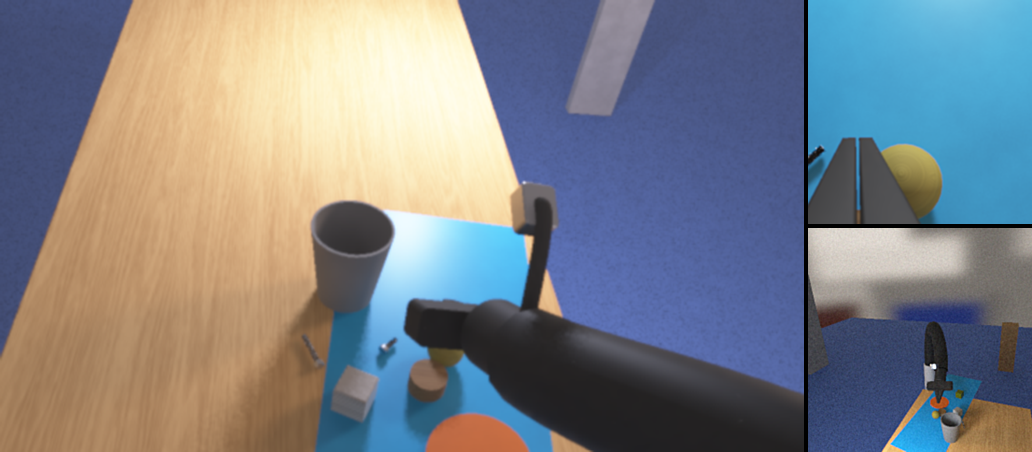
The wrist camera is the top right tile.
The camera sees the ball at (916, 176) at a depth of 214 mm.
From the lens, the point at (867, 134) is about 263 mm away.
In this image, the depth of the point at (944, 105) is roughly 268 mm.
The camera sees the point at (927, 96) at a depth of 271 mm.
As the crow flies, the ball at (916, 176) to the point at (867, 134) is 61 mm.
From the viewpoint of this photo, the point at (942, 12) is 293 mm away.
